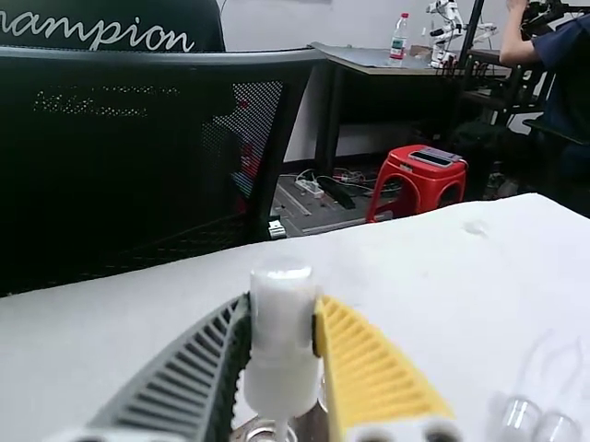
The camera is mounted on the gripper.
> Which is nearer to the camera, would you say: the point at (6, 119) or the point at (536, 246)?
the point at (6, 119)
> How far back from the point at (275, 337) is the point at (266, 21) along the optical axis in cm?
about 193.9cm
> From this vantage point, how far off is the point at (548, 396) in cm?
about 31.2cm
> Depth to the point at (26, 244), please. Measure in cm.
about 52.9cm
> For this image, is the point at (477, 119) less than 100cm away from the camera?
nope
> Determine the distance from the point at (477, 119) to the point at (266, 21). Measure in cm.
about 111.3cm
